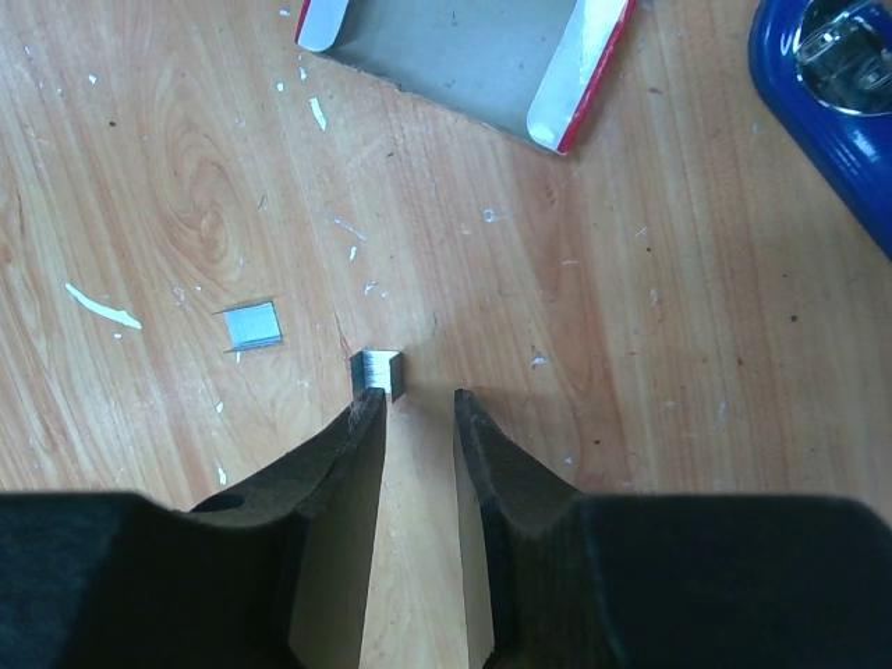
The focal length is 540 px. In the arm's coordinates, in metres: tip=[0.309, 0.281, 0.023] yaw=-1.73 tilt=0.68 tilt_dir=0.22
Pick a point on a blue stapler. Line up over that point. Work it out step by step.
Blue stapler: at (818, 52)
Where the gripper would land: (427, 392)
Offset right in the image: about 0.083 m
Offset up in the image: about 0.081 m
Image right, in the arm's axes = (cos(yaw), sin(yaw)) = (cos(-1.73), sin(-1.73)) = (-0.159, -0.987)
Image up, in the arm's axes = (-sin(yaw), cos(yaw)) = (0.987, -0.159)
Move = offset right * image right + offset up * image up = 0.083 * (-0.159, -0.987) + 0.081 * (0.987, -0.159) = (0.067, -0.095) m
Goal = tip + move = (0.309, 0.281) + (0.067, -0.095) = (0.376, 0.186) m
Distance to move = sqrt(0.067^2 + (-0.095)^2) = 0.116 m
Already lined up (within 0.02 m)? 0.116 >= 0.02, so no
